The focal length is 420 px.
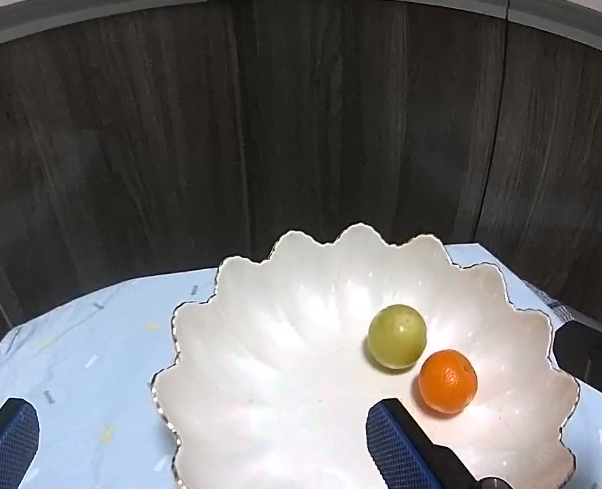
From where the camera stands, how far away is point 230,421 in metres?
0.262

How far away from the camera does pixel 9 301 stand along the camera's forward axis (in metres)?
0.394

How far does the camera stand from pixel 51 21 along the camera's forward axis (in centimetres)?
33.6

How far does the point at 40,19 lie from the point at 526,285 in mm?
584

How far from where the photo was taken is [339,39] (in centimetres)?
48.9

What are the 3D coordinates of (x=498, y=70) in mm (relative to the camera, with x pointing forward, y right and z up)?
(399, 228, 192)

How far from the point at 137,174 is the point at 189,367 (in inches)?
13.22

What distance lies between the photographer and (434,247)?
13.86 inches

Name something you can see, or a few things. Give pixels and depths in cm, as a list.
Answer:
- white scalloped bowl (275, 435): 26.6 cm
- green round fruit (397, 337): 30.0 cm
- blue cloth (72, 367): 29.9 cm

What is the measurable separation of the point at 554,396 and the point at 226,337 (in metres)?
0.248

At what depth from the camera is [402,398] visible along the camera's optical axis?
29.5cm

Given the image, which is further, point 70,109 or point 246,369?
point 70,109

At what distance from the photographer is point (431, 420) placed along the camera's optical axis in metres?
0.280

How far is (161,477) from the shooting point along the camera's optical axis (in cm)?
23.3

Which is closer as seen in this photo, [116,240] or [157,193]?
[116,240]

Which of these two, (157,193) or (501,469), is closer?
(501,469)

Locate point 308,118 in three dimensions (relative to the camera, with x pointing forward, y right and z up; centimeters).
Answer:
(57.8, 1.5, 17.8)

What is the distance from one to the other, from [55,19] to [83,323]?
32.4cm
